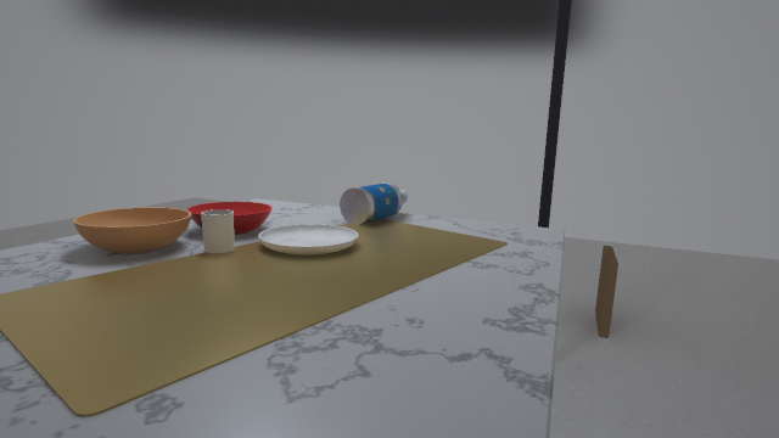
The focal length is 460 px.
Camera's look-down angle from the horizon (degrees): 11°
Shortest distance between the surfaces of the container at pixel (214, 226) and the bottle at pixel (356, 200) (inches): 9.0 in
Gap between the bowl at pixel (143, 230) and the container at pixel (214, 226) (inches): 0.9 in
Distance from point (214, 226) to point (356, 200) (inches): 10.5 in
